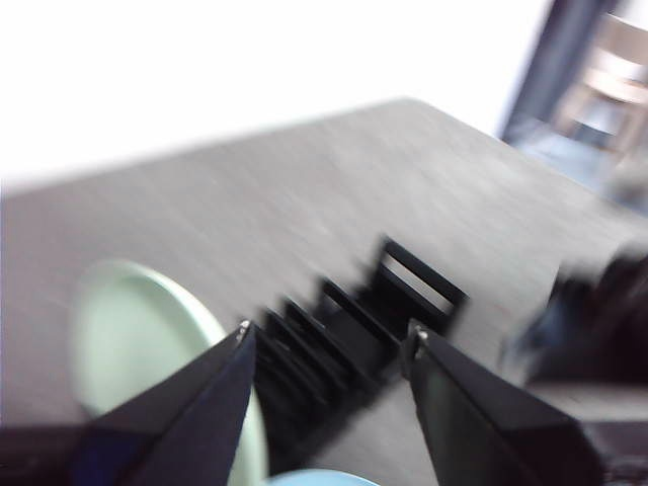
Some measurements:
1. Let me know the depth of the spot at (281, 117).
0.882m.
2. Taking the spot at (250, 319) as the reference, how far behind it is the spot at (257, 61) in depth?
0.256m.
3. please estimate depth for the spot at (145, 427)
0.077m.
4. farther from camera: the spot at (321, 469) than the spot at (568, 434)?
Yes.
5. Distance, the spot at (145, 427) to the spot at (257, 61)?
0.780m.
